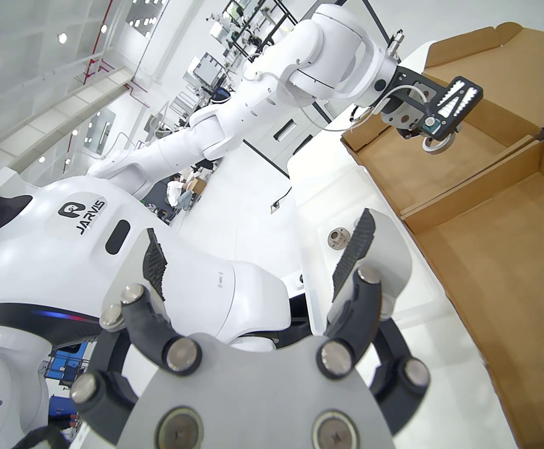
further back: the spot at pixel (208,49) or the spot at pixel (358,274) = The spot at pixel (208,49).
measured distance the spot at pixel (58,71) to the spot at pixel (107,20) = 5 feet.
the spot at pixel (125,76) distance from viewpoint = 17 feet.
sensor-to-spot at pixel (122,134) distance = 18 feet.
